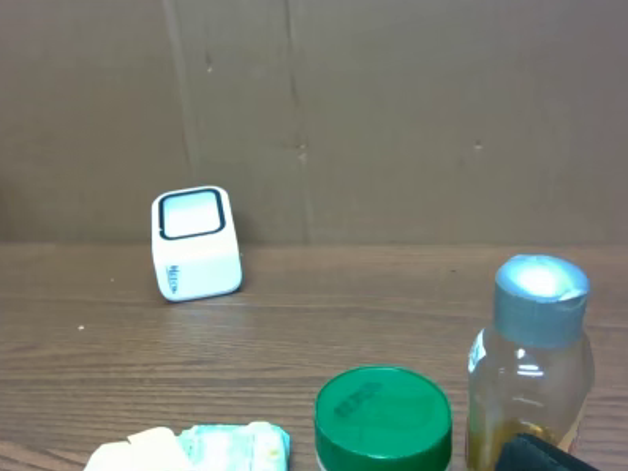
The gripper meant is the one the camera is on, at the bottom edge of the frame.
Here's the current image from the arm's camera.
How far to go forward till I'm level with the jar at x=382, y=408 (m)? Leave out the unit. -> 0.125
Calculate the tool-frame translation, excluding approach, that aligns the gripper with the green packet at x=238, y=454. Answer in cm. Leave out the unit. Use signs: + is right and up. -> (-1.0, -15.4)
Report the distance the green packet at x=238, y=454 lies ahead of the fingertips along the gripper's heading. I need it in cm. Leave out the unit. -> 15.8
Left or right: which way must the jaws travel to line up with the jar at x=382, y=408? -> right
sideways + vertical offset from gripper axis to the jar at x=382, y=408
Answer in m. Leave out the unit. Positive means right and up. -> (0.061, -0.092)
